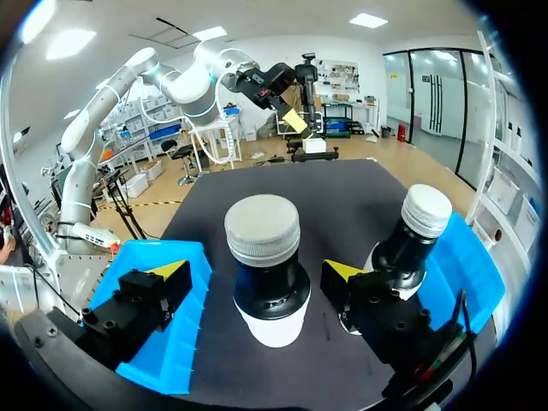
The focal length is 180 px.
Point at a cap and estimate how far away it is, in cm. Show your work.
Position in the image: (261, 223)
Opposite edges: (227, 236), (298, 225)
Span in the image = √((298 - 227)² + (236 - 225)²) = 72 px
True span ≈ 3.5 cm
Depth = focal length × true span / span in the image = 180 × 3.5 / 72 = 8.8 cm
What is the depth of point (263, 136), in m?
3.875
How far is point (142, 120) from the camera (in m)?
3.448
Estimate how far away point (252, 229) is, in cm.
8.4
